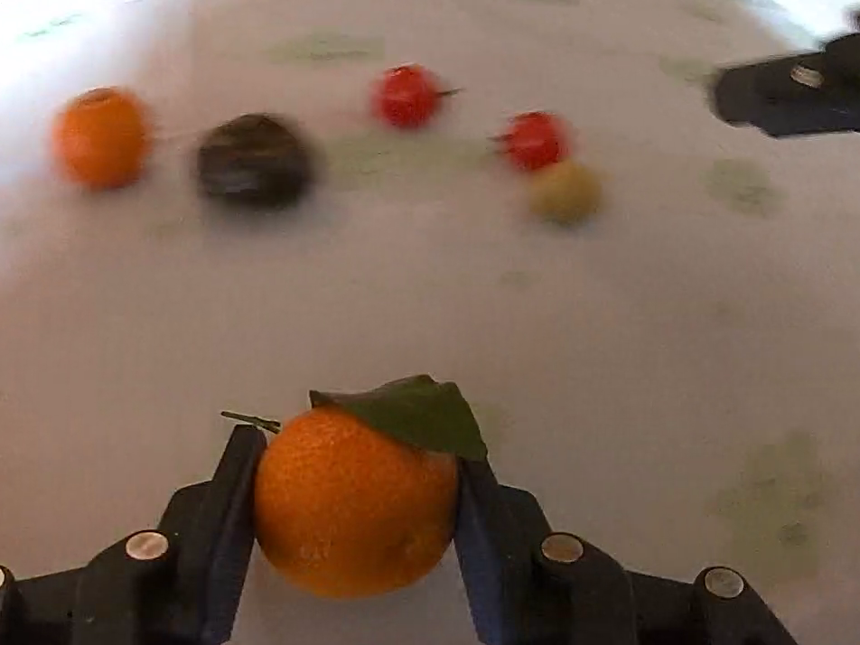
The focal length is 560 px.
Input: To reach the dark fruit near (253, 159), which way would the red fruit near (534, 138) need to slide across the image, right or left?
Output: Left.
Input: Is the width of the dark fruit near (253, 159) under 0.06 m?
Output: Yes.
